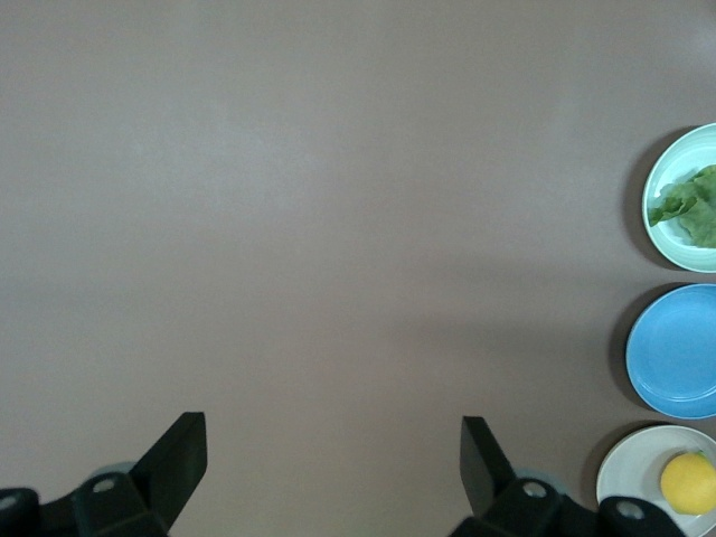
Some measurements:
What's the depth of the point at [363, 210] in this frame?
602 mm

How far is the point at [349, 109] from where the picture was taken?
583 mm

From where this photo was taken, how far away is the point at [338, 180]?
596 mm

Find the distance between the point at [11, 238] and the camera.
612 mm

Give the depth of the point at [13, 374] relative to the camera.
640 mm

